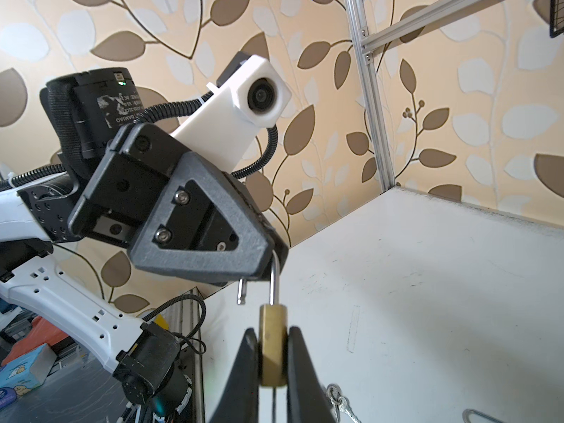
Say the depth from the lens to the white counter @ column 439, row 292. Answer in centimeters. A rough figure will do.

The camera is 44 cm from the white counter @ column 439, row 292.

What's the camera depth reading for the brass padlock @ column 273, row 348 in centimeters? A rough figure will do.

That's 8 cm.

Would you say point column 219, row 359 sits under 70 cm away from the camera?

yes

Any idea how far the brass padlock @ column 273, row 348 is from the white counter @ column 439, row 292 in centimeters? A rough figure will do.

Roughly 46 cm.

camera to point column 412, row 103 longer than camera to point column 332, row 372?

yes

